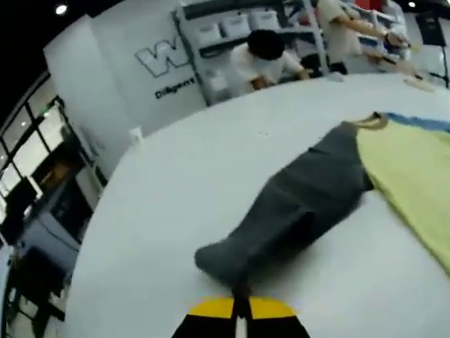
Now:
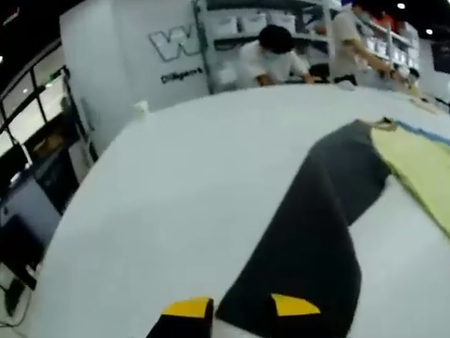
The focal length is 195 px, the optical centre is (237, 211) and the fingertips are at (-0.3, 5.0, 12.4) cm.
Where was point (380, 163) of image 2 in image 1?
[364, 178]
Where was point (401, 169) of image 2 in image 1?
[384, 182]
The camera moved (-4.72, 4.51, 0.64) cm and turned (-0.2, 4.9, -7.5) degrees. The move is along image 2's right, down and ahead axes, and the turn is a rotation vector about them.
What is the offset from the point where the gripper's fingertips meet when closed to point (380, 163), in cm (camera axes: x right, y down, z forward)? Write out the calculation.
Match in image 1: (364, 178)
Lens distortion: too large to triangulate
Depth ~ 21.1 cm
Right of the camera ~ 19.9 cm
Down from the camera ~ -6.7 cm
Offset = (right, down, depth) - fingertips = (19.9, -6.7, 21.1) - (-0.3, 5.0, 12.4) = (20.2, -11.7, 8.7) cm
Between the fingers? no
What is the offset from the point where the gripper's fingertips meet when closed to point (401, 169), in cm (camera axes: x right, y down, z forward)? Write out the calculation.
Match in image 1: (384, 182)
Lens distortion: too large to triangulate
Depth ~ 19.6 cm
Right of the camera ~ 23.1 cm
Down from the camera ~ -6.0 cm
Offset = (right, down, depth) - fingertips = (23.1, -6.0, 19.6) - (-0.3, 5.0, 12.4) = (23.4, -11.0, 7.2) cm
Between the fingers? no
